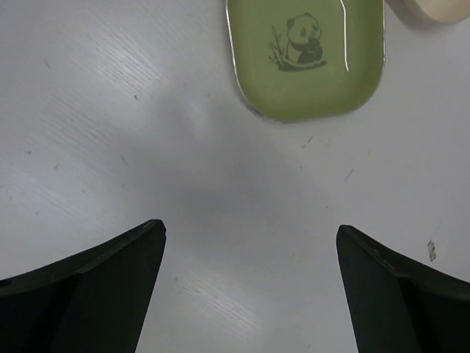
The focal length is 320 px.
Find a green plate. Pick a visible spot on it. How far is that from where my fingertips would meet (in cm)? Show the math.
Where the fingertips would meet: at (248, 229), depth ≈ 14.9 cm
Green plate: at (308, 50), depth ≈ 30.8 cm
Ahead = object depth − fingertip depth = 30.8 − 14.9 = 15.9 cm
Right of the fingertips ≈ 5.1 cm
Down from the fingertips ≈ -15.4 cm
Straight-line distance = √(ahead² + right² + down²) = √(15.9² + 5.1² + (-15.4)²) = 22.7 cm
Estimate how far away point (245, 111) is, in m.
0.310
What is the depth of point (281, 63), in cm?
30.4
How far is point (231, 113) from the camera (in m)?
0.306
